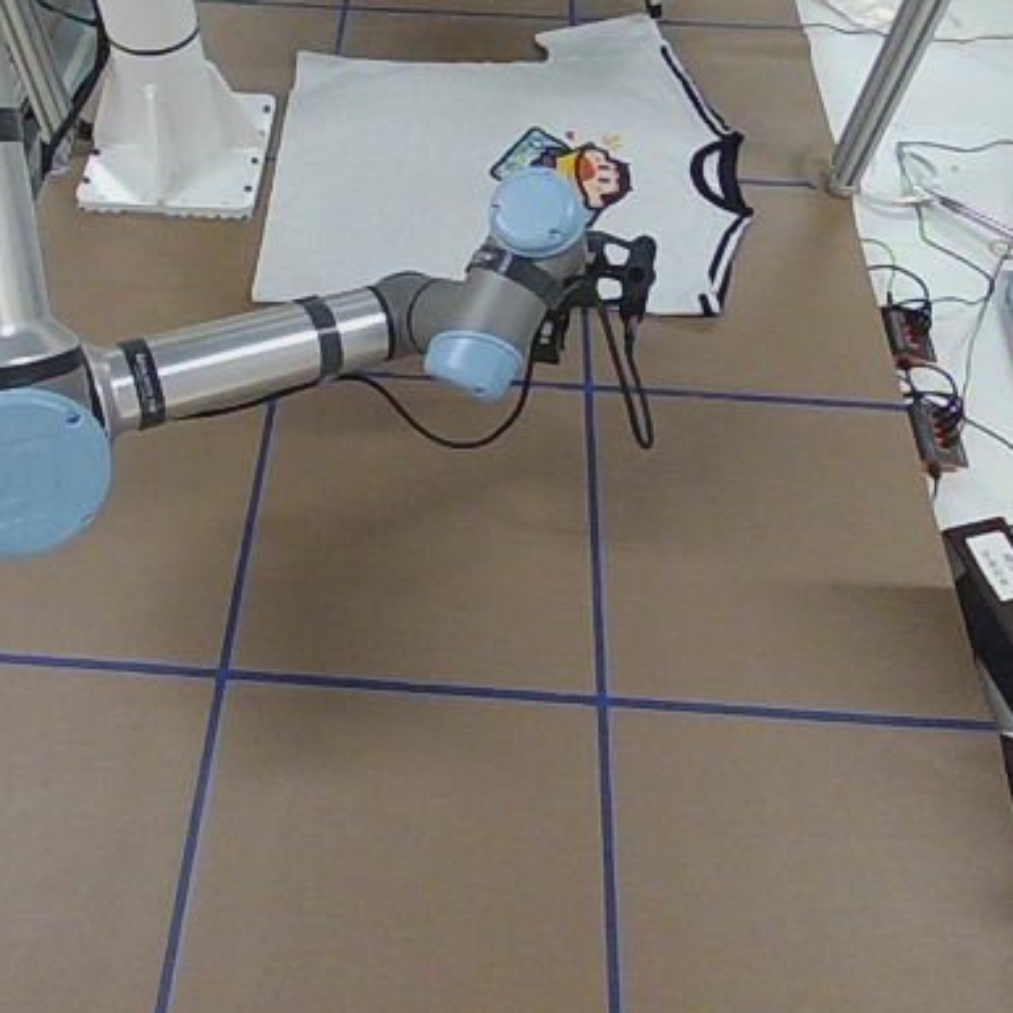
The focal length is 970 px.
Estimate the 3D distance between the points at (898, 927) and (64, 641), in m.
0.861
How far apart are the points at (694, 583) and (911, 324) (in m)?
0.590
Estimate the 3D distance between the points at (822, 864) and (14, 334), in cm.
85.4
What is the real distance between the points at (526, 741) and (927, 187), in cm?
117.3
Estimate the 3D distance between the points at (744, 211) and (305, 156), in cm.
65.6
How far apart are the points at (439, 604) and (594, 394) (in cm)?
35.1
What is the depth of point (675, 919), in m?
0.891
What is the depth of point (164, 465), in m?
1.168
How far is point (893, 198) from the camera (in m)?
1.595
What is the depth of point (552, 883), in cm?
90.9
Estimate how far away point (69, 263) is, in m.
1.357
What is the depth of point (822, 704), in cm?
100.4
